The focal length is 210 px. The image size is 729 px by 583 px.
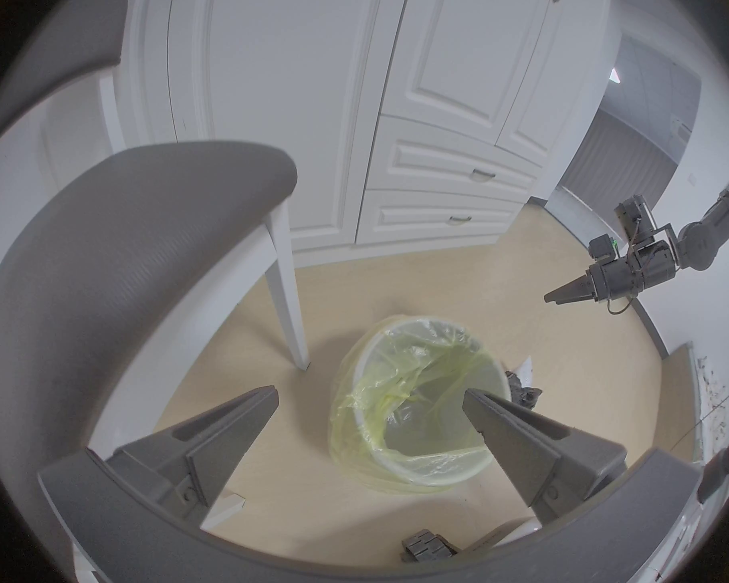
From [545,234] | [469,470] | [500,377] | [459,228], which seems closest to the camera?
[469,470]

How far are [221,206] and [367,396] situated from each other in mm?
238

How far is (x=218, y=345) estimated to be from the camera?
451mm

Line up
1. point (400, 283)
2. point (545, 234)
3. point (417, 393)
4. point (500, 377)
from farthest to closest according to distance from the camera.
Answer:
point (545, 234), point (400, 283), point (417, 393), point (500, 377)

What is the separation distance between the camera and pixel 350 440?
0.692 feet

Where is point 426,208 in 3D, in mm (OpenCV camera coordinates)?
(197, -266, 618)

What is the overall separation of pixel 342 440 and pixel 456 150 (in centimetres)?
68.4

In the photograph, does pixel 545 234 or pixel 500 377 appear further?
pixel 545 234

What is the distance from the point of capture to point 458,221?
713 millimetres

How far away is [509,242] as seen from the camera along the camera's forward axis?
1040 mm

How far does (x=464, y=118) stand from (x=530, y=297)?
0.77 m

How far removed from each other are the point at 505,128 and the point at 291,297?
2.423 feet

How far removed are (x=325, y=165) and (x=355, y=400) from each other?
45.2 cm

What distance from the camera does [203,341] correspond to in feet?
0.39

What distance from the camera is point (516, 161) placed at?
55.2cm

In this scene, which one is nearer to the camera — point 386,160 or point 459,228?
point 386,160

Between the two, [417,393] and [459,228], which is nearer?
[417,393]

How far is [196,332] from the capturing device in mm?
110

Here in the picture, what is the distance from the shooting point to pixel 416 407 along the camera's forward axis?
34.6 centimetres

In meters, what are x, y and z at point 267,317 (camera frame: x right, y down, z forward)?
(-0.259, 0.071, 0.527)

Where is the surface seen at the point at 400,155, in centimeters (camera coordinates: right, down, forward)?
(8.6, -33.3, 44.7)

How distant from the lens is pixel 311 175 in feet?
1.38

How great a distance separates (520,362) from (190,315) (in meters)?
0.79
